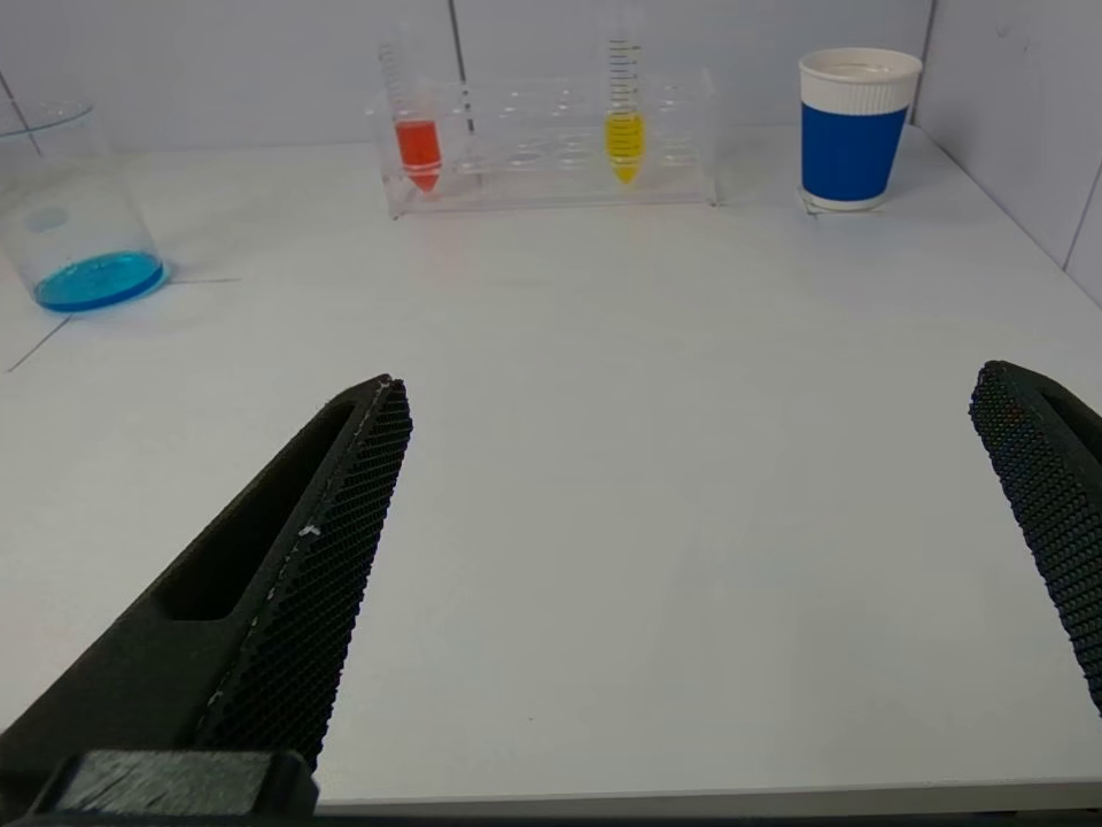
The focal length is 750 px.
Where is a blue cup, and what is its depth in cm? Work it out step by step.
Position in the image: (860, 82)
Opposite edges: (861, 48), (861, 209)
Apparent size = 209 − 48 = 161 px
Real size ≈ 10.7 cm
Distance from the camera = focal length × real size ÷ apparent size = 750 × 10.7 ÷ 161 = 49.8 cm
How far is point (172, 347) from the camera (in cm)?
40.7
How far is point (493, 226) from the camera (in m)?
0.52
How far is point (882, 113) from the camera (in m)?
0.47
